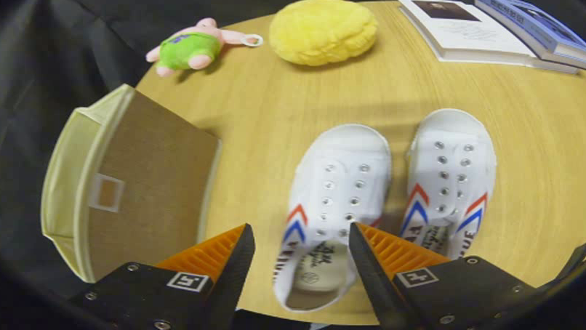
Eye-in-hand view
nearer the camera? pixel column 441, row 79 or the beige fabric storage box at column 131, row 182 beige fabric storage box at column 131, row 182
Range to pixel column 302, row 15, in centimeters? 22.7
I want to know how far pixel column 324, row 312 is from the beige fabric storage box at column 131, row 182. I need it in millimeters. 216
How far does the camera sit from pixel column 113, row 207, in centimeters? 14.4
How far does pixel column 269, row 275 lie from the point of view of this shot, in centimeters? 19.3
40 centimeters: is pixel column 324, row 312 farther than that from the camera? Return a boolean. False
